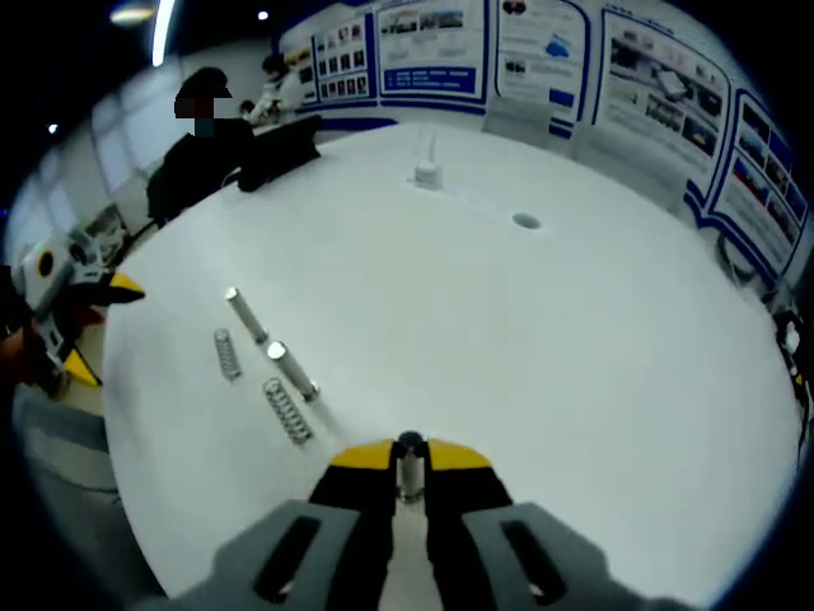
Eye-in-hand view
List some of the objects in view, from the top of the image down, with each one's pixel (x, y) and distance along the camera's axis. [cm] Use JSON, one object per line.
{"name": "gray chair", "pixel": [528, 124], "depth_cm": 128.4}
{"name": "black laptop", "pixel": [272, 154], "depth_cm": 46.2}
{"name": "metal spring", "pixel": [230, 369], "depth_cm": 18.2}
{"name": "metal spring", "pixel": [281, 402], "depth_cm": 17.0}

